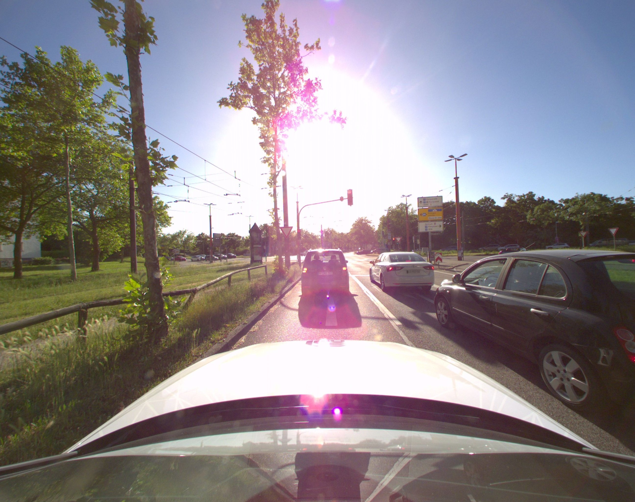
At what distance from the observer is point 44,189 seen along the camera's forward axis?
2236 centimetres

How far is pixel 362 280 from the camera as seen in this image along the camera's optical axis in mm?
12194

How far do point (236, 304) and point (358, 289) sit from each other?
5.17 meters

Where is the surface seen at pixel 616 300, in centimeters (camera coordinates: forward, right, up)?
(216, 267, -45)

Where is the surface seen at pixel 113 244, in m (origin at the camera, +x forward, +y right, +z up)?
(32.06, -28.12, 0.67)

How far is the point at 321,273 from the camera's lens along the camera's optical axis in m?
8.17

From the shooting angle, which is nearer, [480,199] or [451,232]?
[451,232]

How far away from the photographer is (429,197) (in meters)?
22.1

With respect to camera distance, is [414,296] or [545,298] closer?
[545,298]

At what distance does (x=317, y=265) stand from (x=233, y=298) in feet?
9.33

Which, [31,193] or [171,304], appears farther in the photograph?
[31,193]

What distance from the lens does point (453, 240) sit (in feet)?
214

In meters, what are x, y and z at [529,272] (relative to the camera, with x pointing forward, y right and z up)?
(3.13, 2.73, -0.30)

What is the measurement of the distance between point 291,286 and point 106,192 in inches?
880

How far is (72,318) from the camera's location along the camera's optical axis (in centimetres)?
538

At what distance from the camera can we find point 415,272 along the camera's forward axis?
8.19 m

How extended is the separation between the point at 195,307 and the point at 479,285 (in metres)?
5.22

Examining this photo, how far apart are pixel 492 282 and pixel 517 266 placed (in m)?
0.38

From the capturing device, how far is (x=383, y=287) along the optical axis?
29.0 feet

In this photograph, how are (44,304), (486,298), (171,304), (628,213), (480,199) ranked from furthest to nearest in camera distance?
(480,199)
(628,213)
(44,304)
(171,304)
(486,298)

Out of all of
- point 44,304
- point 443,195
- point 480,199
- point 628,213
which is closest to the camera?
point 44,304

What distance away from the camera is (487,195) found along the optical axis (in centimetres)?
6747

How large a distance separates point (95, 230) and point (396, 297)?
34.3 m
